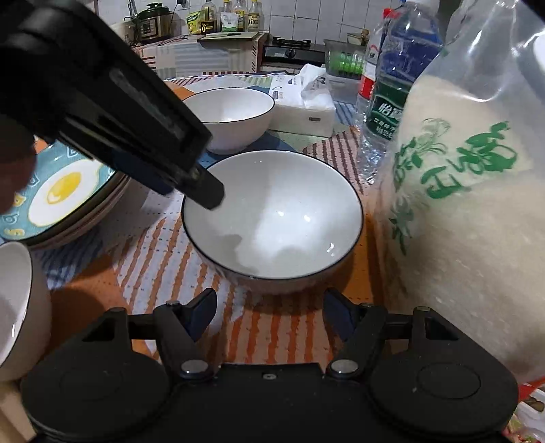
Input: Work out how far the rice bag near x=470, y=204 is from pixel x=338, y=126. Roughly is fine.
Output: 33 cm.
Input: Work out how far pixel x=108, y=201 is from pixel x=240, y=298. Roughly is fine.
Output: 15 cm.
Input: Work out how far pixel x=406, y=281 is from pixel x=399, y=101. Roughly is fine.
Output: 17 cm.
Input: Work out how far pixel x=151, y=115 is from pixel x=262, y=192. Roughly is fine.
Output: 15 cm.
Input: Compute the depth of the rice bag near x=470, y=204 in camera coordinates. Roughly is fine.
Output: 8 cm.
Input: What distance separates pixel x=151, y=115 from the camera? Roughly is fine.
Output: 6 cm.
